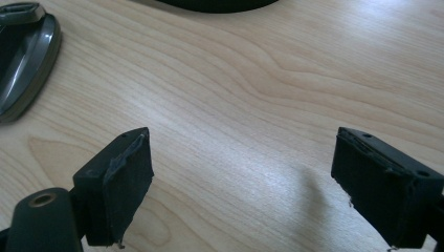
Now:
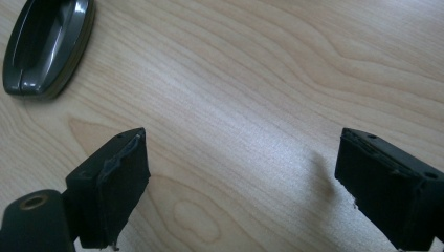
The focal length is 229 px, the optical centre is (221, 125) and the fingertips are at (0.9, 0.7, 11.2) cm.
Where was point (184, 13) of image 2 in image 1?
[143, 39]
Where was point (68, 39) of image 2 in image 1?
[32, 64]
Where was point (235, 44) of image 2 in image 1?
[188, 63]
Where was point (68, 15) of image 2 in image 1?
[32, 44]
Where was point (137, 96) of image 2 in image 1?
[97, 113]
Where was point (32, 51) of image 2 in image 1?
out of view
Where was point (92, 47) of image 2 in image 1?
[56, 73]
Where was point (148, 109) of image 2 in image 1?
[106, 125]
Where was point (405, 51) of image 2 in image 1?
[336, 63]
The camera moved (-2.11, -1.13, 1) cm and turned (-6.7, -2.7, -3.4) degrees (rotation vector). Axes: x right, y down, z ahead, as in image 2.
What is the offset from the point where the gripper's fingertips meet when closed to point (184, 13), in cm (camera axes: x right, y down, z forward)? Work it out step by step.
In image 1: (143, 39)
Lens distortion: small
With the camera's turn undone = (143, 39) rotated by (6.7, 2.7, 3.4) degrees = (157, 4)
Parallax in x = 157 - 184 = -27 px
Pixels from centre = 157 - 221 = -64 px
Depth = (focal length · move right - pixels from centre · move ahead) / parallax = (229 · (-2.11) - (-64) · 1) / (-27) = (-483.19 - (-64)) / (-27) = -419.19 / (-27) = 15.5 cm
Right of the camera = (x - centre x) · depth / focal length = (184 - 221) · 15.5 / 229 = -2.5 cm
Down from the camera = (y - centre y) · depth / focal length = (13 - 125) · 15.5 / 229 = -7.6 cm
Offset = (right, down, depth) - fingertips = (-2.5, -7.6, 15.5) - (0.9, 0.7, 11.2) = (-3.4, -8.3, 4.3) cm
Between the fingers? no
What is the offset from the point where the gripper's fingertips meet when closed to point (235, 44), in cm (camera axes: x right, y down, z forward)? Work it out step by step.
In image 1: (188, 63)
Lens distortion: small
With the camera's turn undone = (188, 63) rotated by (6.7, 2.7, 3.4) degrees = (203, 32)
Parallax in x = 203 - 235 = -32 px
Pixels from centre = 203 - 221 = -18 px
Depth = (focal length · move right - pixels from centre · move ahead) / parallax = (229 · (-2.11) - (-18) · 1) / (-32) = (-483.19 - (-18)) / (-32) = -465.19 / (-32) = 14.5 cm
Right of the camera = (x - centre x) · depth / focal length = (235 - 221) · 14.5 / 229 = 0.9 cm
Down from the camera = (y - centre y) · depth / focal length = (44 - 125) · 14.5 / 229 = -5.1 cm
Offset = (right, down, depth) - fingertips = (0.9, -5.1, 14.5) - (0.9, 0.7, 11.2) = (0.0, -5.8, 3.3) cm
Between the fingers? no
